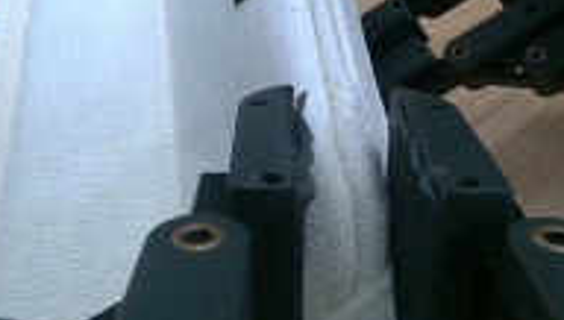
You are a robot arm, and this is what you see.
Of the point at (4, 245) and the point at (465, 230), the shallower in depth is the point at (465, 230).
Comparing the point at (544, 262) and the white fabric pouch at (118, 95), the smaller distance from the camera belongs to the point at (544, 262).
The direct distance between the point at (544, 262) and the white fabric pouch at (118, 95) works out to 157 mm.
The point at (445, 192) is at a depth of 81 mm.
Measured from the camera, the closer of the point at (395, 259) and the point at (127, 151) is the point at (395, 259).
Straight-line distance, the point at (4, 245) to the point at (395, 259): 110 mm.
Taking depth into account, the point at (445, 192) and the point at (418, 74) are 117 mm apart.
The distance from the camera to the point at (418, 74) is 192 mm.
